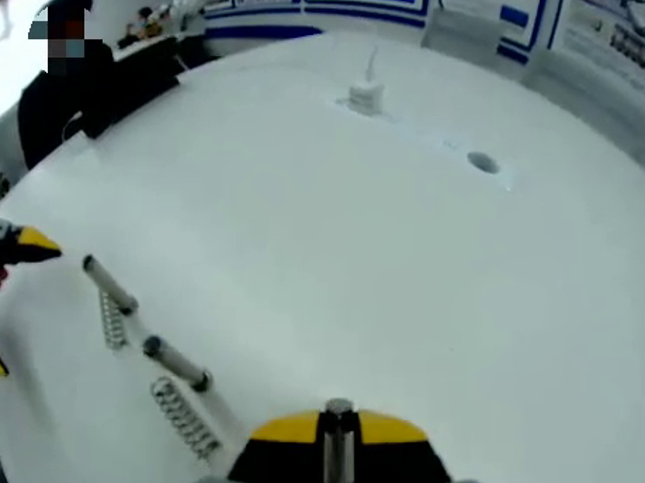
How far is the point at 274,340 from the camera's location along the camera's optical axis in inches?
6.75

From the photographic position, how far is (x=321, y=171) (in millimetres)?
279

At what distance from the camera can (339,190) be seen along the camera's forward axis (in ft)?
0.85

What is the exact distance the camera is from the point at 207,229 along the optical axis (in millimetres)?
233

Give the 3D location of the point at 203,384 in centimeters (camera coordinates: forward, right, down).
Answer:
(14.7, -7.1, 8.0)

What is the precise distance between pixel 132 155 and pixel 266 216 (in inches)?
10.13

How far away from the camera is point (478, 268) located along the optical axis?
0.20 metres

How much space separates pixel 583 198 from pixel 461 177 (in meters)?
0.20

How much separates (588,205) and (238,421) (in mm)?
436

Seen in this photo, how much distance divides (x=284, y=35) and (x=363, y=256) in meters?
3.07

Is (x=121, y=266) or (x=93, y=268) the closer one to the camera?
(x=93, y=268)

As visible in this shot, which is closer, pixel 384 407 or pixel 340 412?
pixel 340 412

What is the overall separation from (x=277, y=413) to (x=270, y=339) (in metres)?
0.05

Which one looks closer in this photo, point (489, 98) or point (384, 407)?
point (384, 407)

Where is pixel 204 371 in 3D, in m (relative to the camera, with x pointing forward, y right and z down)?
(0.153, -0.071, 0.075)

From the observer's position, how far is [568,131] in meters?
0.43

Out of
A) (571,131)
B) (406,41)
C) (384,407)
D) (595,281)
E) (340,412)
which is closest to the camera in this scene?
(340,412)

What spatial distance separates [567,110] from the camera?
0.55 meters

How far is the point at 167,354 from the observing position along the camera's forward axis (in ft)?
0.38

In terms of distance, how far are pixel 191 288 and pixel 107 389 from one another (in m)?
0.10

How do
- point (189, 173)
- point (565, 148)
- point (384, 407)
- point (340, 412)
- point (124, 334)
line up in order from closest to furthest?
point (340, 412) → point (384, 407) → point (124, 334) → point (189, 173) → point (565, 148)

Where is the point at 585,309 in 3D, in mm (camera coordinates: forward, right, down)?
(173, 223, 51)

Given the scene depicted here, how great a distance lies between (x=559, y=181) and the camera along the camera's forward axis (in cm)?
29.3
